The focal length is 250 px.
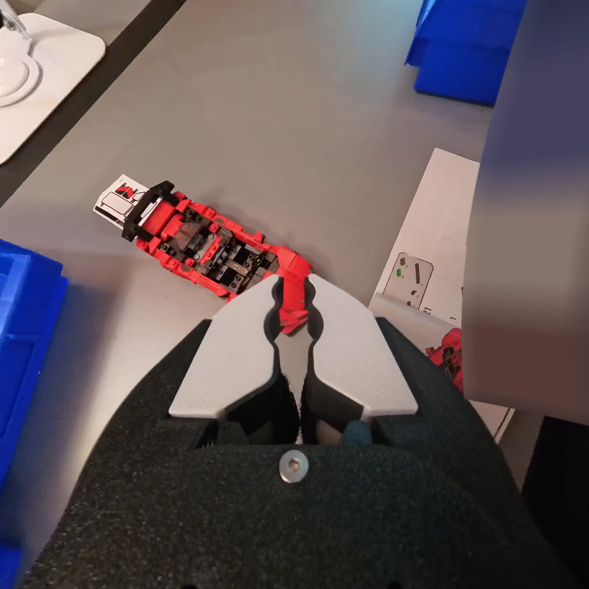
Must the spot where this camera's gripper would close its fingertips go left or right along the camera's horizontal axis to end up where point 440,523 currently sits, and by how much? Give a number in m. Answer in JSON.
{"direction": "right", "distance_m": 0.025}

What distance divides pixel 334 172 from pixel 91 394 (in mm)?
318

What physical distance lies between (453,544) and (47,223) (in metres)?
0.39

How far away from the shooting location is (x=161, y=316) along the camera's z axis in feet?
0.78

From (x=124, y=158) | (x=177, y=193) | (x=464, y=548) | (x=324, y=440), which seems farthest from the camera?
(x=124, y=158)

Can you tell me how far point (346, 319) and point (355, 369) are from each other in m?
0.02

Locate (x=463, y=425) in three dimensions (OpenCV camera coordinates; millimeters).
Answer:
(41, 32, 60)

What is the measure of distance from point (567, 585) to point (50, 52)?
0.59m

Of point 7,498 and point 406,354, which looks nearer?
point 406,354

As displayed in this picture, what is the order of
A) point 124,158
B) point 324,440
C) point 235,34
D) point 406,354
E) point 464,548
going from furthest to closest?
1. point 235,34
2. point 124,158
3. point 324,440
4. point 406,354
5. point 464,548

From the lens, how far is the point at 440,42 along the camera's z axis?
23.2 cm

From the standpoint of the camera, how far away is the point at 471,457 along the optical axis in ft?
0.18

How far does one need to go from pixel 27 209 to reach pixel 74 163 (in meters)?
0.07

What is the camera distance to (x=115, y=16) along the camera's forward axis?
0.34m

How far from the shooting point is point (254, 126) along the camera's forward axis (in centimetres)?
28.5

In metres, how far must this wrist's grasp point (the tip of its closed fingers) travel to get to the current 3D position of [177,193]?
0.16

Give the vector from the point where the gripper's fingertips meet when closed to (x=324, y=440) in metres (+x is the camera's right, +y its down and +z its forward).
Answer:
(0.025, 0.127, 0.056)

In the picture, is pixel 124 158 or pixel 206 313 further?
pixel 124 158

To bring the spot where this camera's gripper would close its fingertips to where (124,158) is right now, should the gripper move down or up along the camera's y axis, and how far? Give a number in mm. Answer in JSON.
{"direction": "up", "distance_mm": 147}

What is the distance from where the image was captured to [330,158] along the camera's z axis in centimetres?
27.0

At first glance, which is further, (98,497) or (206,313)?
(206,313)

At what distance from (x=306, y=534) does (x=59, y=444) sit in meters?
0.28

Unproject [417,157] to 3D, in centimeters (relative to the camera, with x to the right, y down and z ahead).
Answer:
(13.1, -14.7, 26.4)

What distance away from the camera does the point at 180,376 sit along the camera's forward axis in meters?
0.07

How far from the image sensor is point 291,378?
21.7cm

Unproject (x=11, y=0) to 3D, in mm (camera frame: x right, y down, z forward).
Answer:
(-1508, -1569, 1318)

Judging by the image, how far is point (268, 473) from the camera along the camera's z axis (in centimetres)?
4.9
